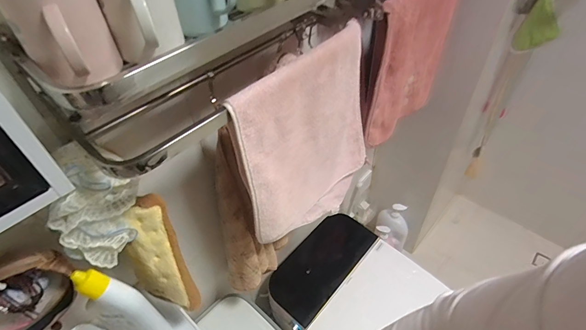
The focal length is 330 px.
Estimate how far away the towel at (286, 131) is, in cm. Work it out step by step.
Endpoints: (355, 20), (260, 243)
Physical span ≈ 44.7 cm
Span in pixels = √((355 − 260)² + (243 − 20)²) = 242 px
Distance = focal length × physical span / span in pixels = 330 × 44.7 / 242 = 61.0 cm
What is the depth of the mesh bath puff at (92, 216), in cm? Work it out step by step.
Endpoints: (93, 168), (93, 266)
Physical span ≈ 12.5 cm
Span in pixels = 266 − 168 = 98 px
Distance = focal length × physical span / span in pixels = 330 × 12.5 / 98 = 42.1 cm
